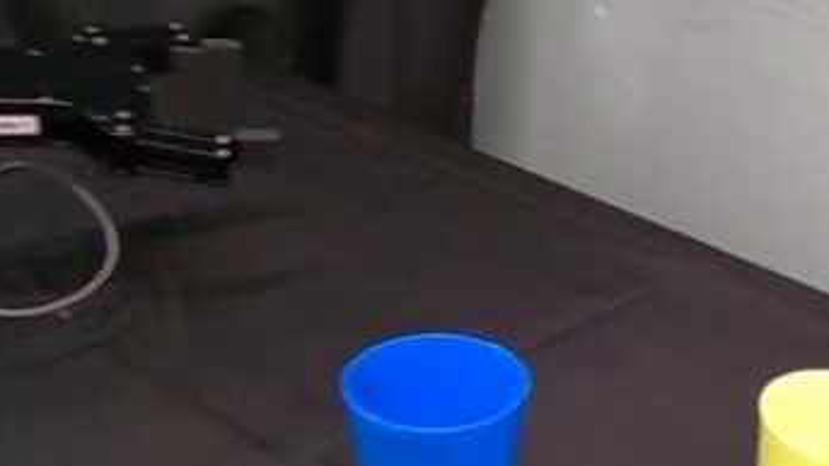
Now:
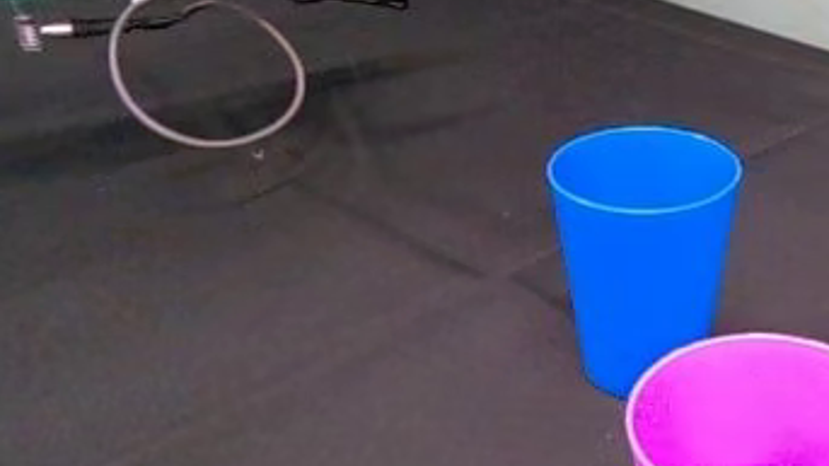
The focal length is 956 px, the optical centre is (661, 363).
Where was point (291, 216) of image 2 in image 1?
[94, 383]
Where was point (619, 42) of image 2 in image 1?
[451, 202]
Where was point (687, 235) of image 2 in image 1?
[473, 450]
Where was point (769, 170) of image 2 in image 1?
[581, 346]
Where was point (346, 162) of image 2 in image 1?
[160, 324]
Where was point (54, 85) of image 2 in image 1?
out of view
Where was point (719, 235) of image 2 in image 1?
[505, 446]
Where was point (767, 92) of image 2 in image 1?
[587, 263]
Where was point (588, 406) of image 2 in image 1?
out of view
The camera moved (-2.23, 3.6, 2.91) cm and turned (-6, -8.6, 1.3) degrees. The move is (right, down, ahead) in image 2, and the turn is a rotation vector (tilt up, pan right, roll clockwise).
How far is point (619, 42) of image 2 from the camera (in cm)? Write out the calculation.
In image 1: (451, 202)
Lens distortion: small
Corrected for the turn = (451, 202) rotated by (6, 8.6, -1.3) degrees = (590, 105)
Shift in y = 105 − 42 = 63 px
Pixels from centre = 105 − 363 = -258 px
Depth = (focal length × move down − pixels from centre × move ahead) ÷ shift = (956 × 3.6 − (-258) × 2.91) ÷ 63 = (3441.6 − (-750.78)) ÷ 63 = 4192.38 ÷ 63 = 66.5 cm
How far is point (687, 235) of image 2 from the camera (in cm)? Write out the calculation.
In image 1: (473, 450)
Lens distortion: small
Corrected for the turn = (473, 450) rotated by (6, 8.6, -1.3) degrees = (620, 351)
Shift in y = 351 − 235 = 116 px
Pixels from centre = 351 − 363 = -12 px
Depth = (focal length × move down − pixels from centre × move ahead) ÷ shift = (956 × 3.6 − (-12) × 2.91) ÷ 116 = (3441.6 − (-34.92)) ÷ 116 = 3476.52 ÷ 116 = 30.0 cm
